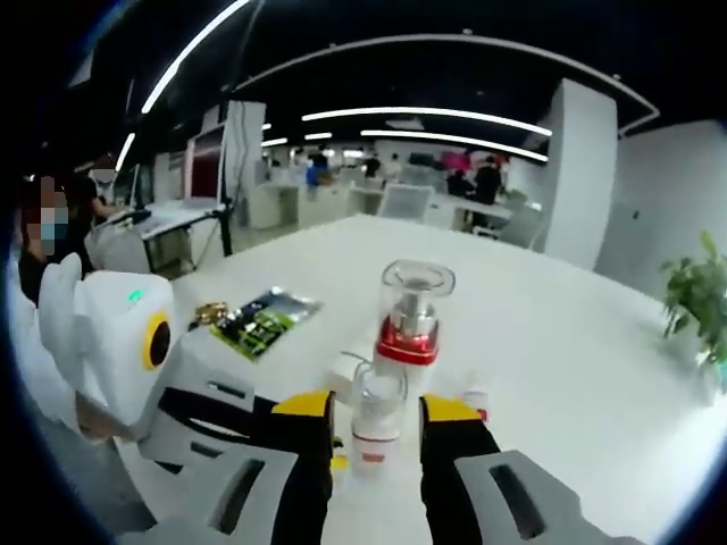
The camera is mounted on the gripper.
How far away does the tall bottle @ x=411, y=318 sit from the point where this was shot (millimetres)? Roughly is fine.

About 129 mm from the camera.

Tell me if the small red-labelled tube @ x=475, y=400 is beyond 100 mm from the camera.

yes

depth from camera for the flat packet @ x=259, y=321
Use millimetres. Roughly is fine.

It's roughly 330 mm from the lens.

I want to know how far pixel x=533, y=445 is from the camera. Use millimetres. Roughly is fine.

That's 169 mm.

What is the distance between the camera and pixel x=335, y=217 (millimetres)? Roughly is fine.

2568 mm.

